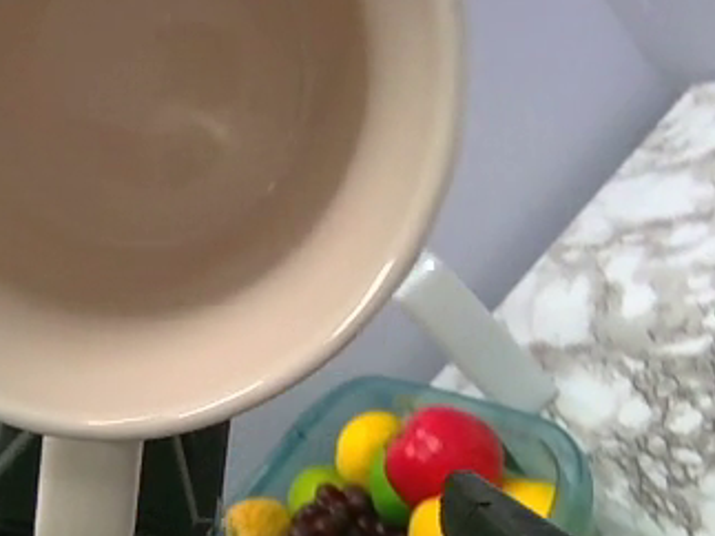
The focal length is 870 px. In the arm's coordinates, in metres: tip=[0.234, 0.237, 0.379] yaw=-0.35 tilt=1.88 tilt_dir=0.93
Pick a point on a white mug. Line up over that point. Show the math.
White mug: pixel (91, 120)
Spot straight below the gripper: (211, 496)
Gap right in the image ~ 0.025 m (measured parallel to the ground, though from here the point appears left of the landing spot)
Gap up in the image ~ 0.025 m
Image right, in the arm's axes = (cos(yaw), sin(yaw)) = (cos(-0.35), sin(-0.35)) = (0.939, -0.343)
Image up, in the arm's axes = (-sin(yaw), cos(yaw)) = (0.343, 0.939)
Move = gap right * image right + gap up * image up = 0.025 * (0.939, -0.343) + 0.025 * (0.343, 0.939) = (0.032, 0.015) m
Target = tip + move = (0.234, 0.237) + (0.032, 0.015) = (0.266, 0.252) m
Length of the move = sqrt(0.032**2 + 0.015**2) = 0.035 m
Lined up to begin with (within 0.02 m)? 0.035 >= 0.02, so no
